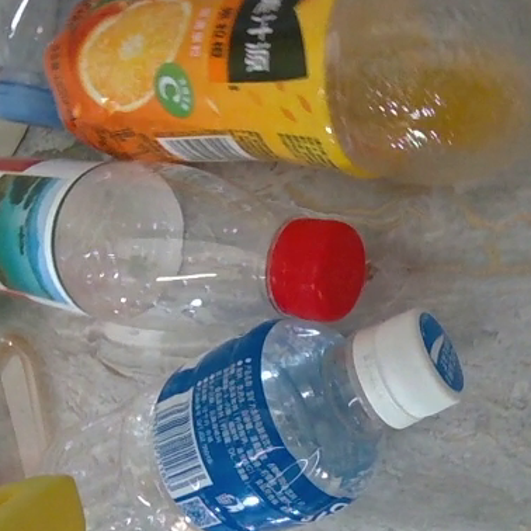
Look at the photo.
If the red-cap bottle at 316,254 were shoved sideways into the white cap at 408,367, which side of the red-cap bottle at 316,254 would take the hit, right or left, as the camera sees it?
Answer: right
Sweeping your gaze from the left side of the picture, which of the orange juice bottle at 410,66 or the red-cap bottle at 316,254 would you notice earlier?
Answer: the red-cap bottle
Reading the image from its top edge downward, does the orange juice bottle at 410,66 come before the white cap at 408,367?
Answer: yes
